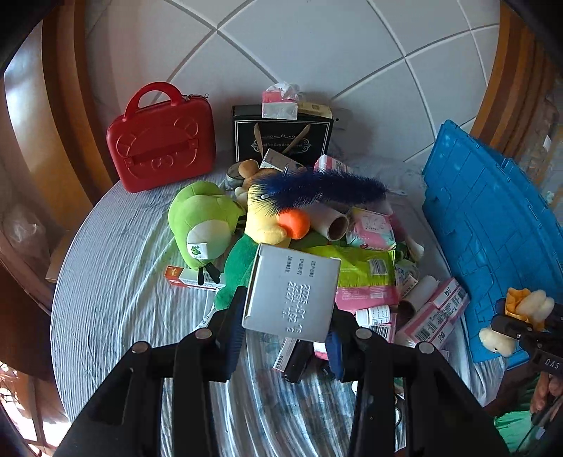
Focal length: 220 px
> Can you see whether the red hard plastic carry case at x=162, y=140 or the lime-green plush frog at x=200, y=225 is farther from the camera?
the red hard plastic carry case
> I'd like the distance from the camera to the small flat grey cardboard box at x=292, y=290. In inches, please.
3.3in
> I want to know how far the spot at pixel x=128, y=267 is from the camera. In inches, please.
15.7in
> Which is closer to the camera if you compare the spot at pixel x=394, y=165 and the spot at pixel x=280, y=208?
the spot at pixel x=280, y=208
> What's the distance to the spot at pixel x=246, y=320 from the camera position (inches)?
3.2in
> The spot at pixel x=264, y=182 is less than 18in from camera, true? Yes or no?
yes
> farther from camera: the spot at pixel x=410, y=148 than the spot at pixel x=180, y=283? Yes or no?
yes
